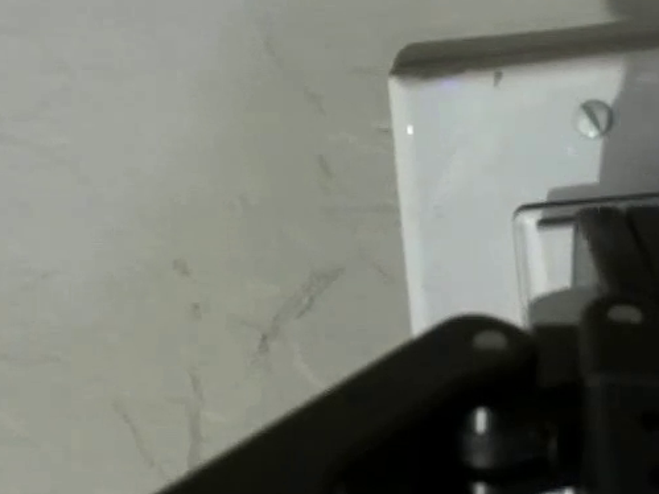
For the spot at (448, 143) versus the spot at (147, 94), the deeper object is the spot at (147, 94).
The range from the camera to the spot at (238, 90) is 20.9 cm.
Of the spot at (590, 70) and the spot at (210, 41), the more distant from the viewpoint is the spot at (210, 41).
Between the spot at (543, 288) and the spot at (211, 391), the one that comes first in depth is the spot at (543, 288).
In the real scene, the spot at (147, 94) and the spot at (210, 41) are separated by 1.9 cm, point to point.
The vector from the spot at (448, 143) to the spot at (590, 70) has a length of 3.1 cm.
